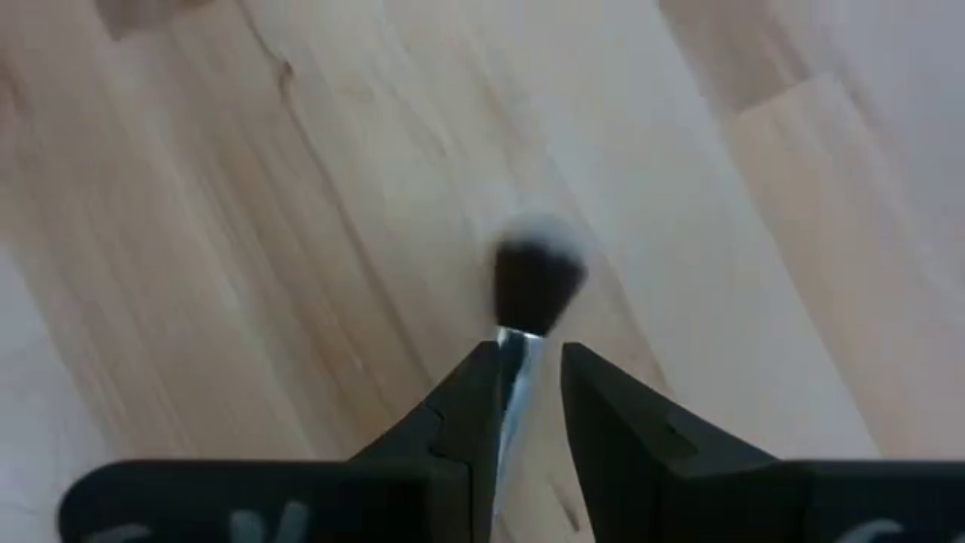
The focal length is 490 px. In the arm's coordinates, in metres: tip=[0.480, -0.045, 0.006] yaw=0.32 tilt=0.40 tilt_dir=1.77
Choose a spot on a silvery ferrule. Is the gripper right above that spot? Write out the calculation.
Silvery ferrule: at (514, 358)
Where the gripper would land: (522, 349)
Error right in the image ≈ -0.003 m
Error up in the image ≈ -0.002 m
Image right, in the arm's axes = (cos(yaw), sin(yaw)) = (cos(0.32), sin(0.32)) = (0.949, 0.315)
Image up, in the arm's axes = (-sin(yaw), cos(yaw)) = (-0.315, 0.949)
Move = error right × image right + error up × image up = -0.003 × (0.949, 0.315) + (-0.002) × (-0.315, 0.949) = (-0.002, -0.003) m
Goal = tip + move = (0.480, -0.045) + (-0.002, -0.003) = (0.478, -0.048) m
Distance to move = √((-0.002)² + (-0.003)²) = 0.004 m
Lined up (within 0.02 m)? 0.004 < 0.02, so yes
